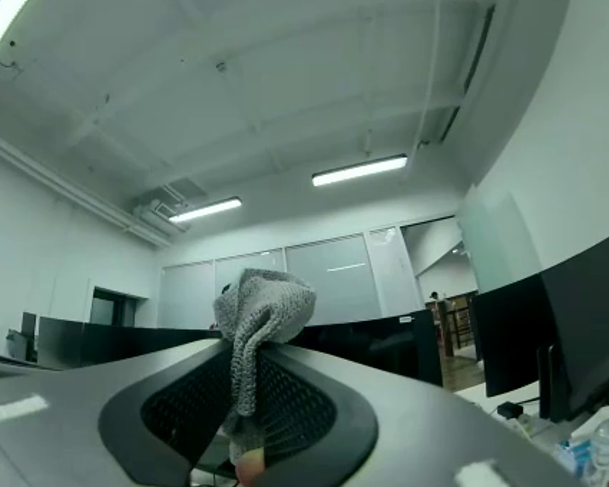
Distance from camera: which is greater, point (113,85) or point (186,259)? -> Point (186,259).
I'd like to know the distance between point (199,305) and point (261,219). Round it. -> Around 1.7 m, point to point.
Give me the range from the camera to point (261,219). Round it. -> Its depth is about 3.4 m.
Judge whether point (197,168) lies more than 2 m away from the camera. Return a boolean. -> true
